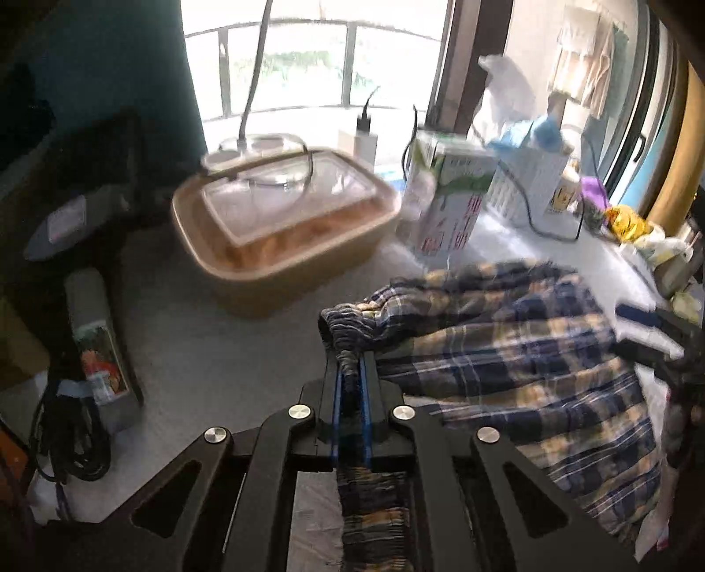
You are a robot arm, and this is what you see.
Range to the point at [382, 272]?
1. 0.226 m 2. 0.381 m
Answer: 1
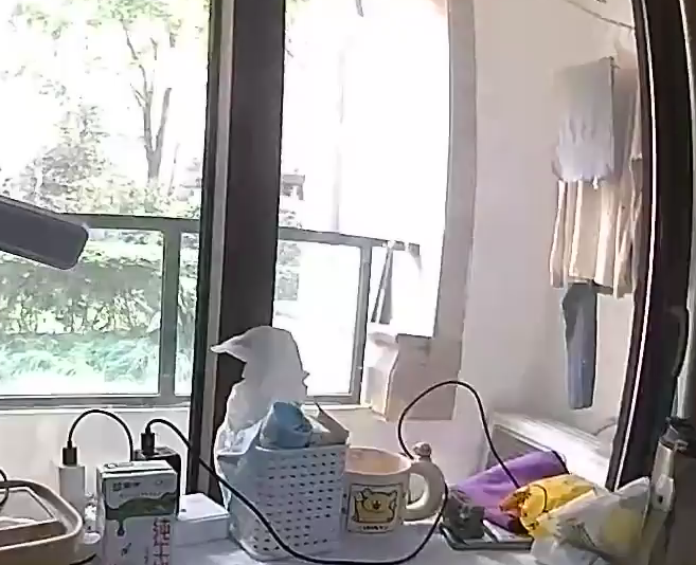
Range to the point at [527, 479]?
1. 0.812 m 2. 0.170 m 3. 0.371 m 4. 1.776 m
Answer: 1
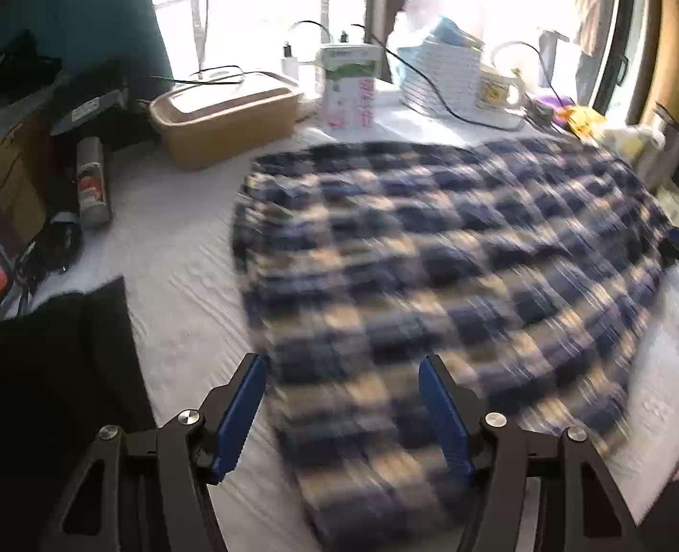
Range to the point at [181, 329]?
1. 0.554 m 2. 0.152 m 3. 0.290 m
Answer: 2
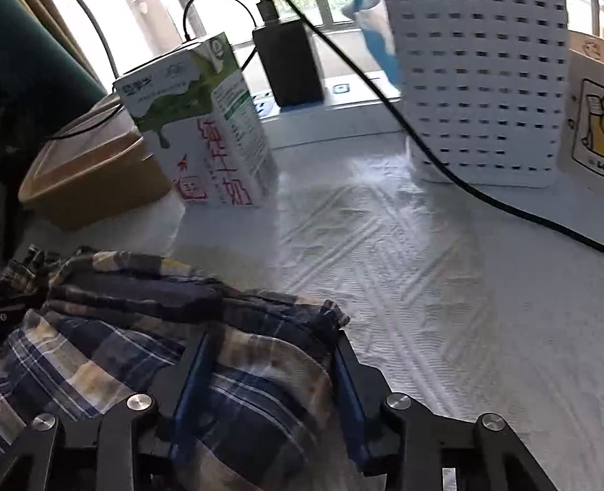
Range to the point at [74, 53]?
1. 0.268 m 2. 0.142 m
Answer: 1
